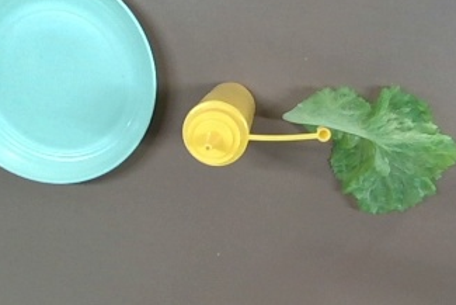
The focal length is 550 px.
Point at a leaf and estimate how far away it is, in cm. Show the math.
Pixel: (389, 156)
Endpoints: (337, 88), (425, 198)
Size in the image = sqrt((425 - 337)^2 + (198 - 88)^2) = 141 px
Actual size: about 14.0 cm
Distance from the camera = focal length * actual size / size in the image = 550 * 14.0 / 141 = 54.6 cm
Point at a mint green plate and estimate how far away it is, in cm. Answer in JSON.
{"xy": [47, 63], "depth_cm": 50.8}
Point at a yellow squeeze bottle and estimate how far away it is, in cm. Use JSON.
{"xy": [218, 135], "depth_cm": 37.8}
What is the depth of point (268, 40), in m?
0.507
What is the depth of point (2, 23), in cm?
49.6
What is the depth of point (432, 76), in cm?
51.4
